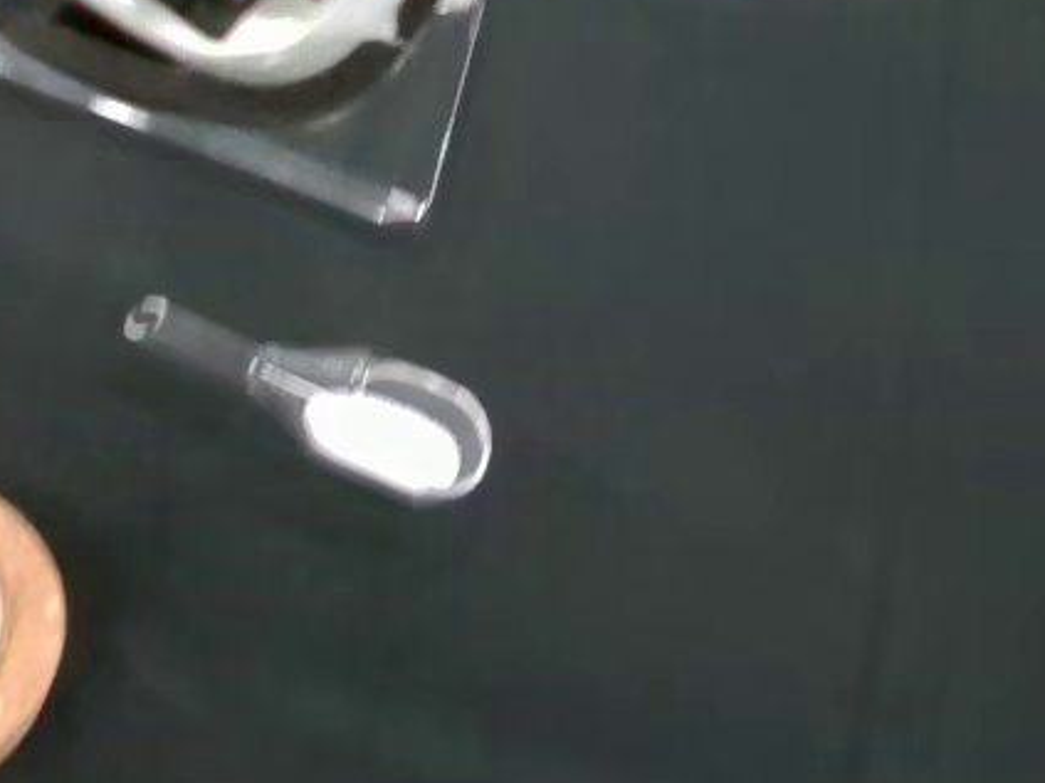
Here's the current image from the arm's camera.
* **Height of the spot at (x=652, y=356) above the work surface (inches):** 0
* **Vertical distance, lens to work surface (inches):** 16
